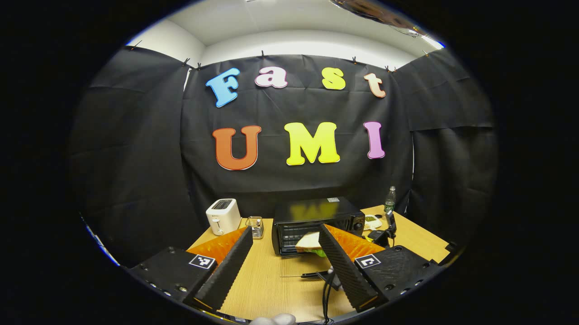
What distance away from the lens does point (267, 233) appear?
592 millimetres

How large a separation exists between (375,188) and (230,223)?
88.7cm

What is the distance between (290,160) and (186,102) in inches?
32.83

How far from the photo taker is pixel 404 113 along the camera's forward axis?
2.530 ft

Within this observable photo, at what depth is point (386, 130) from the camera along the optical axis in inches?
31.39

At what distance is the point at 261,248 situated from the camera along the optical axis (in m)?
0.48

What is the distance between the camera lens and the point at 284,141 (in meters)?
0.79

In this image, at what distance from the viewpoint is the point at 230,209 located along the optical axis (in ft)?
1.87

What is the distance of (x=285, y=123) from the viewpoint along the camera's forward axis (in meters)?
0.79

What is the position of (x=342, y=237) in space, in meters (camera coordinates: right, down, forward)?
(0.049, 0.073, 0.108)

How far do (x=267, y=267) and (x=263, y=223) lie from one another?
33.1 centimetres

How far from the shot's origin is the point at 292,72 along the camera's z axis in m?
0.76

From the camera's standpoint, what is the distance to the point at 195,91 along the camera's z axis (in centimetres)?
70.1

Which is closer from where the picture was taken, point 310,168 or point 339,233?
point 339,233

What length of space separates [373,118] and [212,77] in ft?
3.76

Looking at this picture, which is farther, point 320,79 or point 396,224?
point 320,79

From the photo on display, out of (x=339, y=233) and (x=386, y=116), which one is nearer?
(x=339, y=233)

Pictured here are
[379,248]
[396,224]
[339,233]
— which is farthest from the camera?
[396,224]

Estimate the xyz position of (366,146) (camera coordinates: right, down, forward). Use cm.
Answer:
(48.5, -13.9, 79.5)

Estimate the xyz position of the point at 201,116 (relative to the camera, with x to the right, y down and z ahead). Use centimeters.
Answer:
(-53.4, -34.6, 73.0)

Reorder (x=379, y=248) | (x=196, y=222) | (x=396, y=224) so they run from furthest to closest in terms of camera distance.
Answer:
(x=196, y=222)
(x=396, y=224)
(x=379, y=248)

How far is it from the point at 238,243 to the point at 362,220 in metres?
0.43

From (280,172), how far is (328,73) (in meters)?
0.84
